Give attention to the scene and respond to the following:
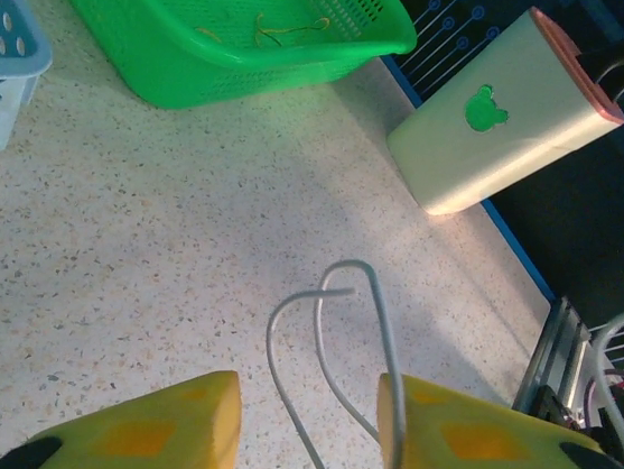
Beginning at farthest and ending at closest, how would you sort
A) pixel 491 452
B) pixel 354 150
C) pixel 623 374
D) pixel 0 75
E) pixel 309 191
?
pixel 623 374 → pixel 354 150 → pixel 309 191 → pixel 0 75 → pixel 491 452

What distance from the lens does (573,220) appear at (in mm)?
632

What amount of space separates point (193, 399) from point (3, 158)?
24.4cm

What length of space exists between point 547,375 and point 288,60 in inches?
18.66

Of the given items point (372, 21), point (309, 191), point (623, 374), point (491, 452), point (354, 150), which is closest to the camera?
point (491, 452)

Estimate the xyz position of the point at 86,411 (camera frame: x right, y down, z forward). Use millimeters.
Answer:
(-114, 89, 216)

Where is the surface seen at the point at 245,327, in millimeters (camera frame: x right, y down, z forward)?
(-45, 63, 298)

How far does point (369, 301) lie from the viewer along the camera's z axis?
38.9cm

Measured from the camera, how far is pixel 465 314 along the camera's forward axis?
1.569ft

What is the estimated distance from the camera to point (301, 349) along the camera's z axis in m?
0.318

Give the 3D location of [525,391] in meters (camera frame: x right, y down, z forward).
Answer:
(0.236, 0.173, 0.482)

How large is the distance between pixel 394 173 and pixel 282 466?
1.164 feet

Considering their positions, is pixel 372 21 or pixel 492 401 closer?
pixel 492 401

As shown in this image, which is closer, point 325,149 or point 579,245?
point 325,149

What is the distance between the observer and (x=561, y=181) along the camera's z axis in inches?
24.61

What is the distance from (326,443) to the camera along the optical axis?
11.60 inches

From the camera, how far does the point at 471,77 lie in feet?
1.508

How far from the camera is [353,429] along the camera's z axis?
31.4cm

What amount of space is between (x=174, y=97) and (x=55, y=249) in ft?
0.470

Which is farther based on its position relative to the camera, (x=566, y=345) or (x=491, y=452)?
(x=566, y=345)

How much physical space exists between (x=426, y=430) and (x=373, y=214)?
0.394 meters

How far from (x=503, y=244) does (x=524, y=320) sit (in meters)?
0.116

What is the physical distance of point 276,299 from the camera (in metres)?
0.324
